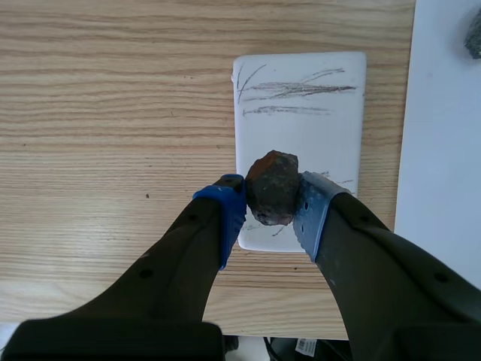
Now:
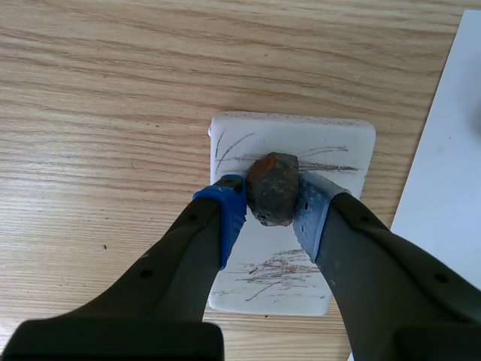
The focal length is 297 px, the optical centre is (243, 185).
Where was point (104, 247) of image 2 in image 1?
[147, 195]
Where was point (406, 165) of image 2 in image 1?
[402, 93]
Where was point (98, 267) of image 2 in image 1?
[141, 218]
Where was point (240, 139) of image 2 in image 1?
[256, 71]
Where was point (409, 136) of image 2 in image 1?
[398, 66]
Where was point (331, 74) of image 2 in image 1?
[324, 21]
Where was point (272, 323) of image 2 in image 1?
[302, 277]
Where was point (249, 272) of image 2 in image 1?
hidden
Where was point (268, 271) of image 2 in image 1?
hidden
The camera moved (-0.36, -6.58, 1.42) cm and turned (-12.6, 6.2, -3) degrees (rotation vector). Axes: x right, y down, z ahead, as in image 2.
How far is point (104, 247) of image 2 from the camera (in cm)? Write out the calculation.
Match in image 1: (147, 195)
Lens distortion: small
Corrected for the turn = (147, 195) rotated by (12.6, -6.2, 3) degrees = (109, 122)
Shift in y = 122 - 247 = -125 px
Pixels from centre = 122 - 185 = -63 px
Depth = (focal length * move down - pixels from centre * move ahead) / shift = (297 * (-6.58) - (-63) * 1.42) / (-125) = (-1954.26 - (-89.46)) / (-125) = -1864.8 / (-125) = 14.9 cm
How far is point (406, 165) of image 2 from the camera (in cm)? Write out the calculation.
Match in image 1: (402, 93)
Lens distortion: small
Corrected for the turn = (402, 93) rotated by (12.6, -6.2, 3) degrees = (382, 31)
Shift in y = 31 - 165 = -134 px
Pixels from centre = 31 - 185 = -154 px
Depth = (focal length * move down - pixels from centre * move ahead) / shift = (297 * (-6.58) - (-154) * 1.42) / (-134) = (-1954.26 - (-218.68)) / (-134) = -1735.58 / (-134) = 13.0 cm
